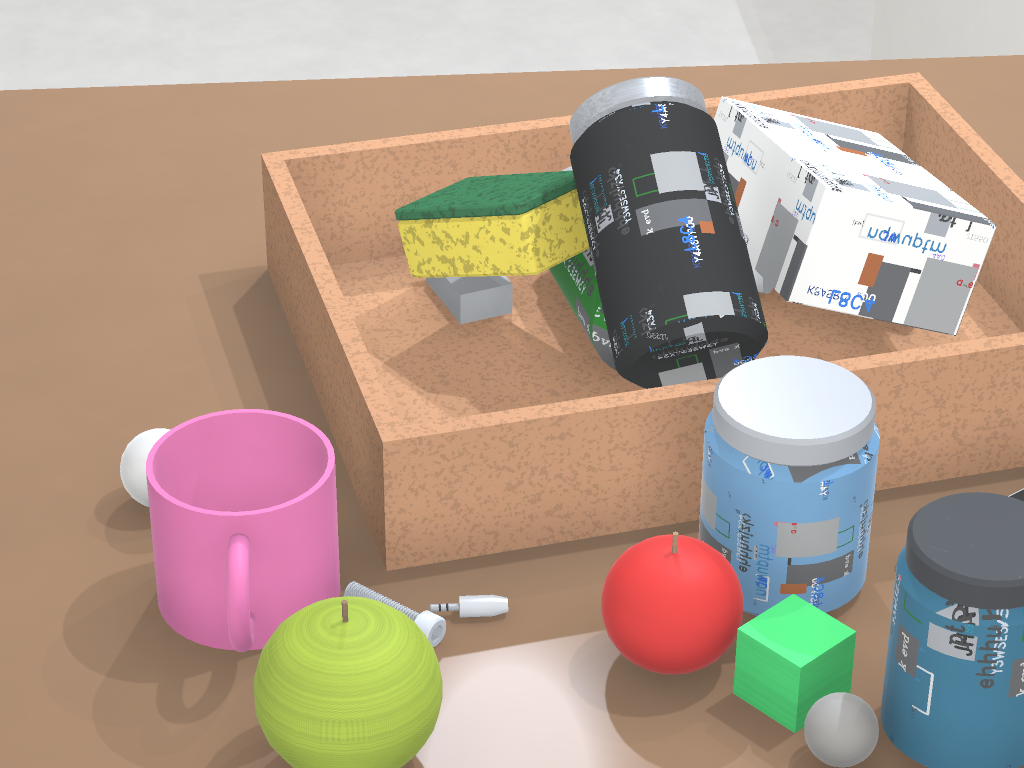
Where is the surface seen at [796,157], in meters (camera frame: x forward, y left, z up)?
(1.299, -0.148, 0.118)

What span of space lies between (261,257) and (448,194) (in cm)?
15.2

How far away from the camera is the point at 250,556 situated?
1.122 m

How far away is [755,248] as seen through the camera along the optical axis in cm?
131.8

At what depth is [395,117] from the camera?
63.34 inches

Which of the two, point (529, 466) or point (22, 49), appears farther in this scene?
point (22, 49)

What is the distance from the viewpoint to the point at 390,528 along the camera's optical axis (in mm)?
1189

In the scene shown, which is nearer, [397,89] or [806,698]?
[806,698]

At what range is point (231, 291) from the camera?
56.04 inches

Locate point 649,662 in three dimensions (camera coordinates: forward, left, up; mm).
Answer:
(1115, -61, -124)

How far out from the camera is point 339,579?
1.183 meters

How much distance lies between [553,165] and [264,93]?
273mm

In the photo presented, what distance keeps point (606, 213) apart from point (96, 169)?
42.9 cm

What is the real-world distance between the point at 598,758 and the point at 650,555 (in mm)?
94

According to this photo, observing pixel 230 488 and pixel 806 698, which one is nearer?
pixel 806 698

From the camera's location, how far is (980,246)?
128.8 cm

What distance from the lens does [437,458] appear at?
1.175m
